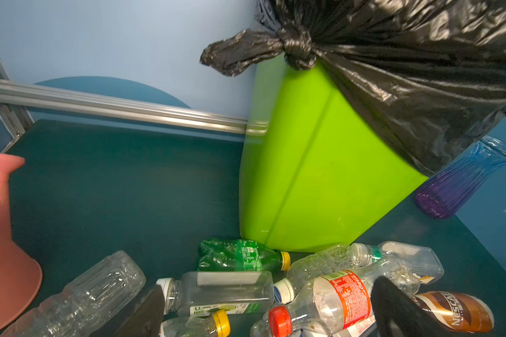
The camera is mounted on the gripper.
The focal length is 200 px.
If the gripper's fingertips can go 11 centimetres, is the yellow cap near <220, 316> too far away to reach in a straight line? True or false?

True.

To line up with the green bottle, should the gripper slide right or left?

left

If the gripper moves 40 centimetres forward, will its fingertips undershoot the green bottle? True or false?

False.

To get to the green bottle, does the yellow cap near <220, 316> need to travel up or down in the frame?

up

